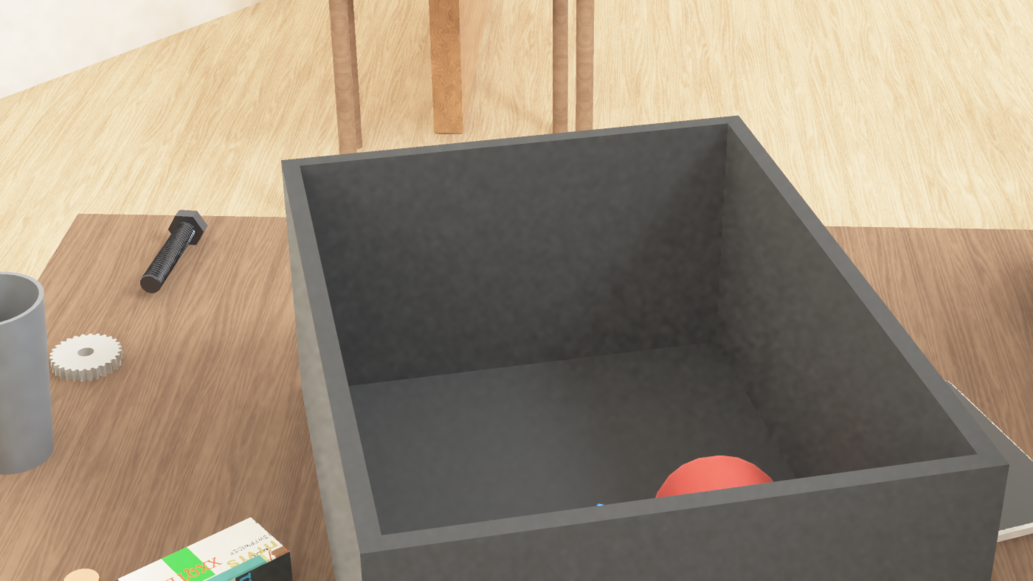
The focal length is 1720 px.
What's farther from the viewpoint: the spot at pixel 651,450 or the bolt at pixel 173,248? The bolt at pixel 173,248
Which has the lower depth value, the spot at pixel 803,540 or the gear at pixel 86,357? The spot at pixel 803,540
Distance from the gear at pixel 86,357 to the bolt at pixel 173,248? 144 mm
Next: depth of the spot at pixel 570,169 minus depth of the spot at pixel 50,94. -2279 mm
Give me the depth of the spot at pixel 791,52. 3528 mm
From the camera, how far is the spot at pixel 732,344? 1164 mm
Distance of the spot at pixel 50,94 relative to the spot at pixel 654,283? 2473 mm
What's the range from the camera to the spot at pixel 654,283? 1168 mm
